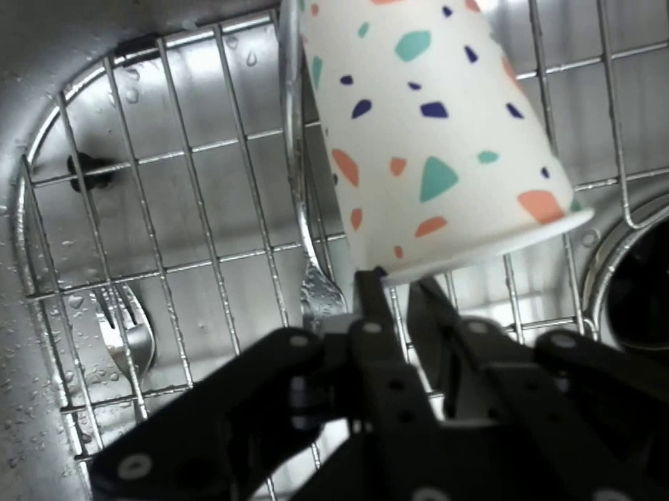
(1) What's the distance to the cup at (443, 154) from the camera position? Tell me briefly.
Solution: 5.8 inches, roughly.
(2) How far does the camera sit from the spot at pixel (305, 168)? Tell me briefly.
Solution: I'd estimate 9.2 inches.
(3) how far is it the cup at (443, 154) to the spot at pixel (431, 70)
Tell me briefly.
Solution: I get 1.1 inches.
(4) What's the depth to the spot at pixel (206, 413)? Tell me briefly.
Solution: I'd estimate 3.7 inches.
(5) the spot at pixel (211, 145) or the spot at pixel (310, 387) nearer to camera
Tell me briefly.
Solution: Looks like the spot at pixel (310, 387).
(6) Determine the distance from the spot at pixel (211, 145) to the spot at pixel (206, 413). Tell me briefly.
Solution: 6.9 inches or so.
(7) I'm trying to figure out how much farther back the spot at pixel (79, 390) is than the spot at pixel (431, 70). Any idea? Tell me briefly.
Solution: About 4.5 inches further away.
